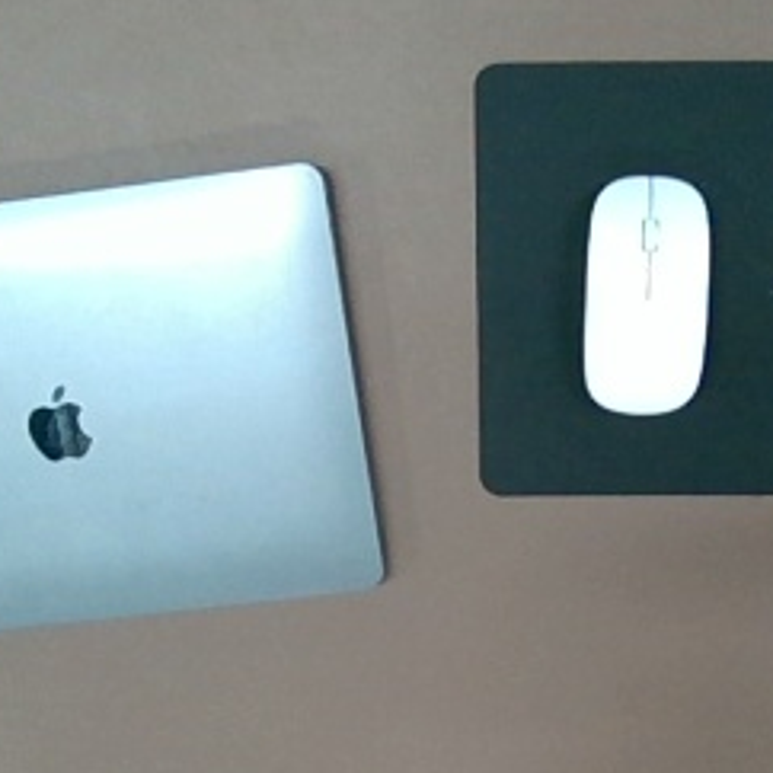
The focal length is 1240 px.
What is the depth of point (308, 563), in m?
0.640
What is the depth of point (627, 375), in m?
0.602
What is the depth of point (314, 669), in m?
0.662
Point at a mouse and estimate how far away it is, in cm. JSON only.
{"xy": [653, 241], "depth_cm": 58.2}
